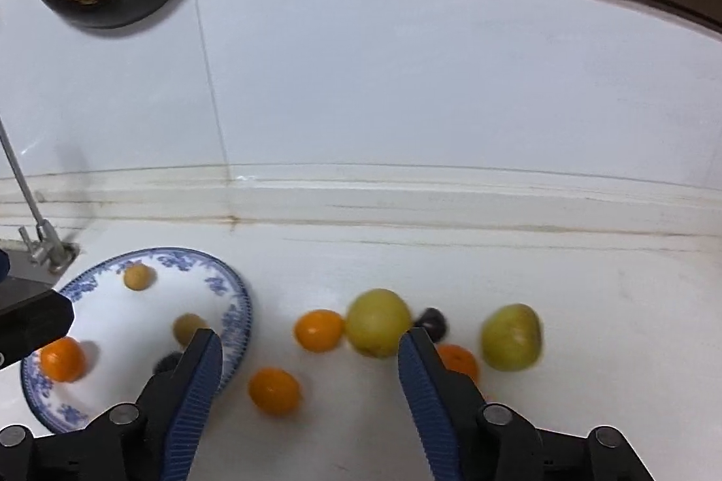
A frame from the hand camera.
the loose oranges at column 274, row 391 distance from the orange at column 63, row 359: 7 inches
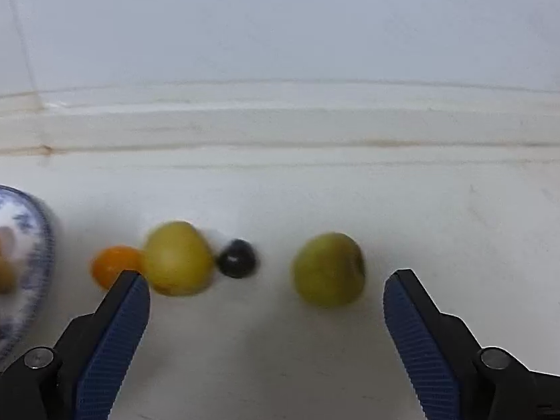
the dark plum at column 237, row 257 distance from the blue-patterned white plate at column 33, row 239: 7 inches
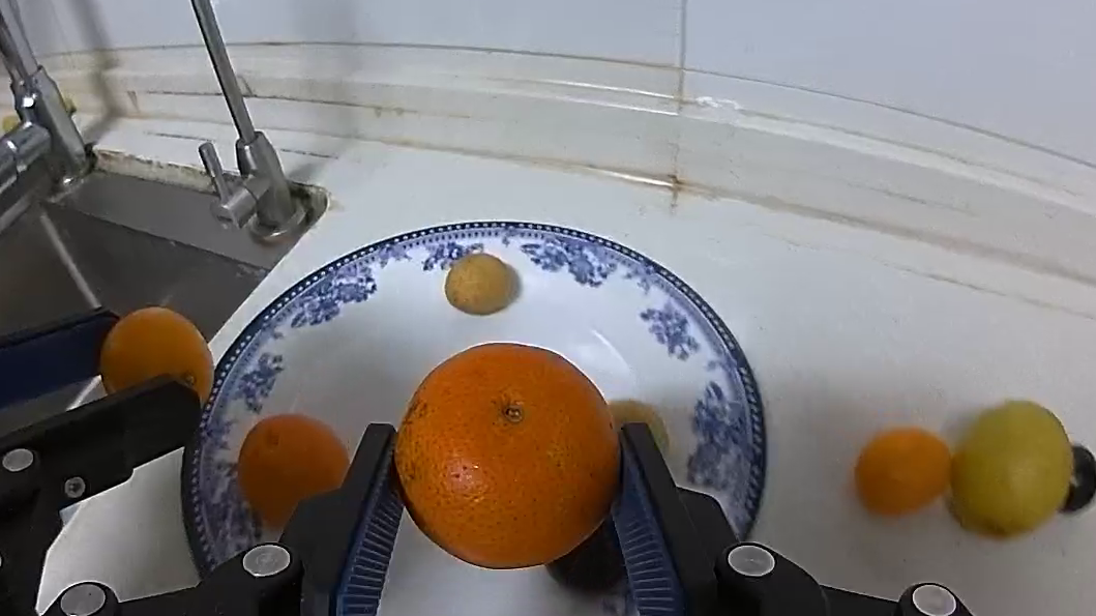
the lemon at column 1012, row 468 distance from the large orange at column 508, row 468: 7 inches
